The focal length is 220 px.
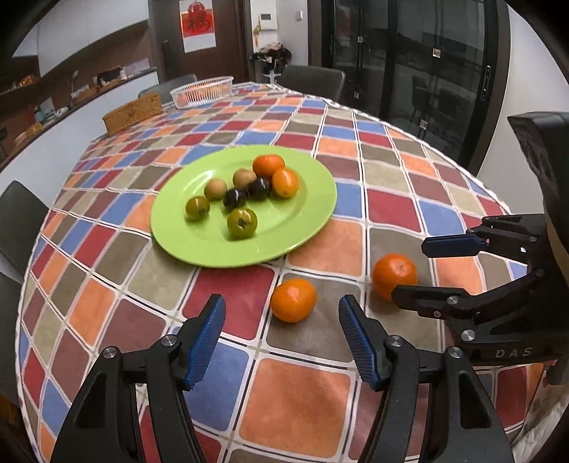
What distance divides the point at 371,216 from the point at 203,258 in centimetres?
18.4

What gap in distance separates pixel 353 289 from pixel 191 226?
17.6cm

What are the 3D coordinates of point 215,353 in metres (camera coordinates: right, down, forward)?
(-0.050, 0.085, 0.146)

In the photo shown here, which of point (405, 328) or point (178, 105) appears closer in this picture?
point (405, 328)

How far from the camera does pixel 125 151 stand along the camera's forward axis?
0.43 meters

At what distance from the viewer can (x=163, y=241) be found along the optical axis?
0.19m

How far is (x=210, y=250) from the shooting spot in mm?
192

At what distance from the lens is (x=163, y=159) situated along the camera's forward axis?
35.8 centimetres

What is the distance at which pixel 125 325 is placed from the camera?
156 mm

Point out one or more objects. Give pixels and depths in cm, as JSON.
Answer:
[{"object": "smaller orange", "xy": [292, 300], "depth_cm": 14.7}]

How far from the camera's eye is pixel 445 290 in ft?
0.33

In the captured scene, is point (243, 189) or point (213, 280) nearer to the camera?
point (213, 280)

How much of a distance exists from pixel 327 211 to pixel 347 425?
0.19 meters

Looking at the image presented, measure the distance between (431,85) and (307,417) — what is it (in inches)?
60.14

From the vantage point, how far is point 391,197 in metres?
0.26

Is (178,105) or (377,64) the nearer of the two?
(178,105)

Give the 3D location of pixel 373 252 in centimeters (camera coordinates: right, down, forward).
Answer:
(8.9, 1.0, 20.1)

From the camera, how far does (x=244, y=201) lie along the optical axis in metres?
0.23
